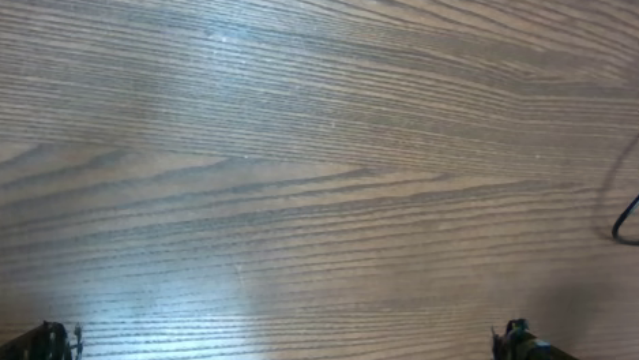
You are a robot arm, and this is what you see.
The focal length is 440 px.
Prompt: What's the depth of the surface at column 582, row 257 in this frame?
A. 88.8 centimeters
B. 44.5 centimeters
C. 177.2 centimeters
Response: B

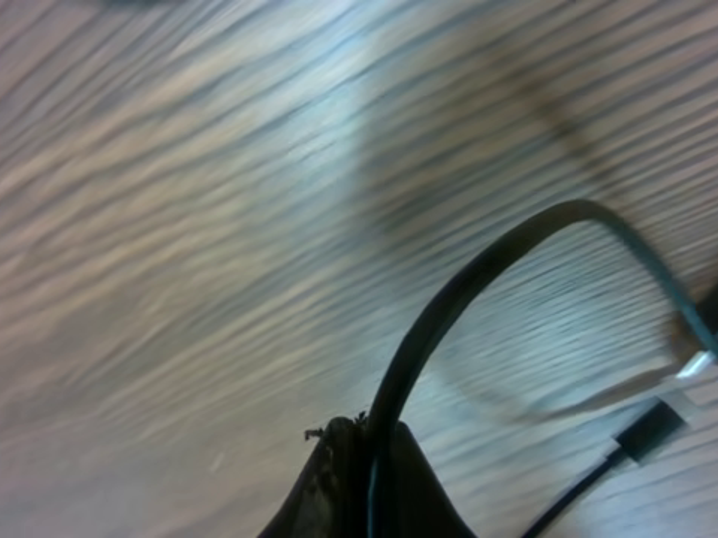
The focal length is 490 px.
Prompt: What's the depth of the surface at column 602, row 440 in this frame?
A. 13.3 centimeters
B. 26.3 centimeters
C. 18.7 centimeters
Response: C

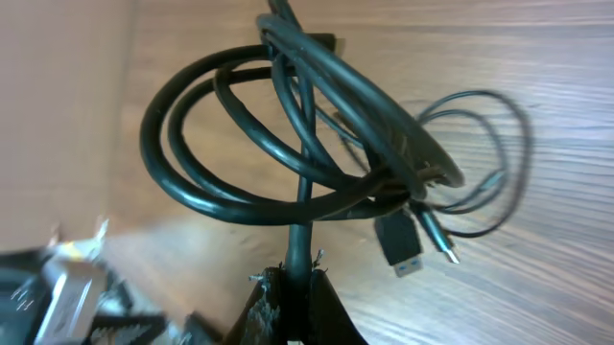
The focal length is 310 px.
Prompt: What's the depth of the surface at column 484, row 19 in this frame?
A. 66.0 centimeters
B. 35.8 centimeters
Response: B

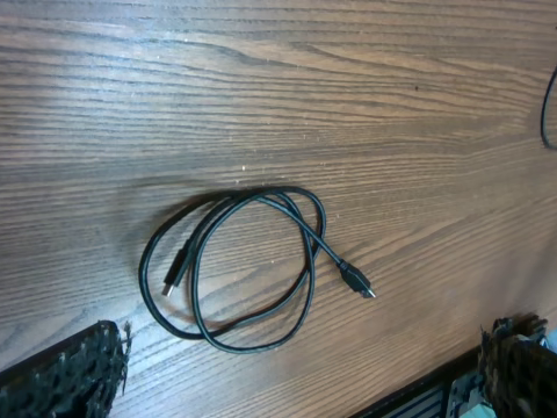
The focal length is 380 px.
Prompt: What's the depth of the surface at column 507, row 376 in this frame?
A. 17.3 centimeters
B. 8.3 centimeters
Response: B

